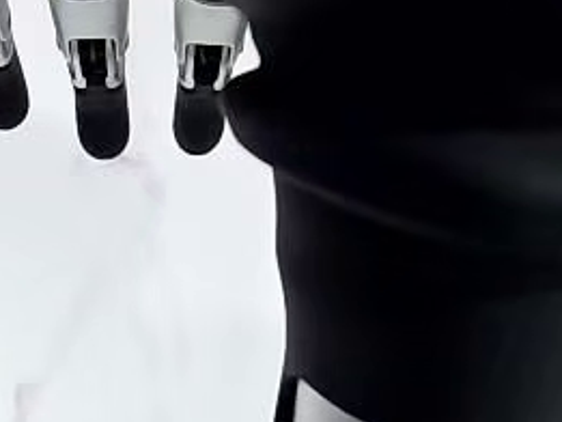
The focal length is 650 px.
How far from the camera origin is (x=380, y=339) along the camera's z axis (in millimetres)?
63

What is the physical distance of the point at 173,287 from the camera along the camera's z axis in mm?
424

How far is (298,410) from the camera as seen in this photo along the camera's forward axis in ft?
0.244

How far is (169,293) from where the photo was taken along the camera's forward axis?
1.382 feet

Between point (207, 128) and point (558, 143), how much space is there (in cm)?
14.0

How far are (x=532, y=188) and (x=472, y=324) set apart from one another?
13mm

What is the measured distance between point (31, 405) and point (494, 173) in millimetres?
324

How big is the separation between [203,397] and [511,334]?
0.382 meters

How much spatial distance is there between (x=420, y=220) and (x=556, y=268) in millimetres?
12

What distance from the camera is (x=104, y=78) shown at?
179 millimetres

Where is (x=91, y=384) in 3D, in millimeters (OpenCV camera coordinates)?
(-107, 98, 356)

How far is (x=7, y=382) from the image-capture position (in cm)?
31.8

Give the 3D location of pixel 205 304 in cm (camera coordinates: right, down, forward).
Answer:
(-5.3, 6.5, 44.3)

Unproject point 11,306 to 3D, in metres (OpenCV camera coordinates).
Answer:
(-0.142, 0.051, 0.331)

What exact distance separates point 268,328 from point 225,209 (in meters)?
0.095

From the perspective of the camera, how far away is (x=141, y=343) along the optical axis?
39.2 centimetres

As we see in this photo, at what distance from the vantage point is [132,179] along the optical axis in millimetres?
423

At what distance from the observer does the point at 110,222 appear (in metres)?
0.401
